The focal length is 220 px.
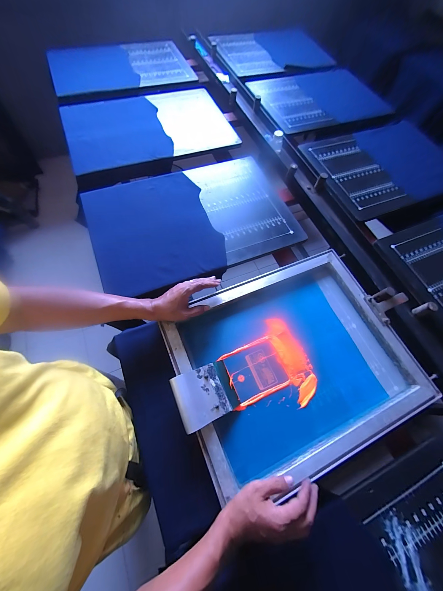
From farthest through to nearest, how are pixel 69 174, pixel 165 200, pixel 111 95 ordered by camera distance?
pixel 69 174 > pixel 111 95 > pixel 165 200

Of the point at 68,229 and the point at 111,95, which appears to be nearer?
the point at 111,95

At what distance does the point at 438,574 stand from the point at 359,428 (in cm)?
24.5

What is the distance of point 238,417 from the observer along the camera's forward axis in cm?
45.8

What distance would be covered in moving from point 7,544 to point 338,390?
532mm

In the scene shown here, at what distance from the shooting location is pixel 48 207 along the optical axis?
1.519m

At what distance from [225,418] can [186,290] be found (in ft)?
0.905

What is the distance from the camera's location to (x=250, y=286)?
22.05 inches

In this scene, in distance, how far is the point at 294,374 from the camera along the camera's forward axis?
1.646ft

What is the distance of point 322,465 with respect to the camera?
416mm

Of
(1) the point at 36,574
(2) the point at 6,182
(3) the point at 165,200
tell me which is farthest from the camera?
(2) the point at 6,182

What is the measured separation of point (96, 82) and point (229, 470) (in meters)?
1.591

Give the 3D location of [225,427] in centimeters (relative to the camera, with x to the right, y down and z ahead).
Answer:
(0.8, 26.5, 44.3)

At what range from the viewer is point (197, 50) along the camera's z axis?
104.6 cm

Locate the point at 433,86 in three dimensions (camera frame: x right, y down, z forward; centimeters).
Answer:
(103.5, -102.1, 106.9)

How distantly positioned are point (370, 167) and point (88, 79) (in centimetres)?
131.2

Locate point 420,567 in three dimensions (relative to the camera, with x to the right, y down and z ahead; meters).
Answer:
(0.347, 0.473, 0.387)

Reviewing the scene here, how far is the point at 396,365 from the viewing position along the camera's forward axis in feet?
1.682

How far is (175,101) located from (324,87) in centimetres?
67.6

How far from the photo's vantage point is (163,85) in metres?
0.945

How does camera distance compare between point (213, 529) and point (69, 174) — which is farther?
point (69, 174)

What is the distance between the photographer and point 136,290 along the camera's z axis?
57.0cm

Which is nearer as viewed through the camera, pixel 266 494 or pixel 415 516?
pixel 266 494
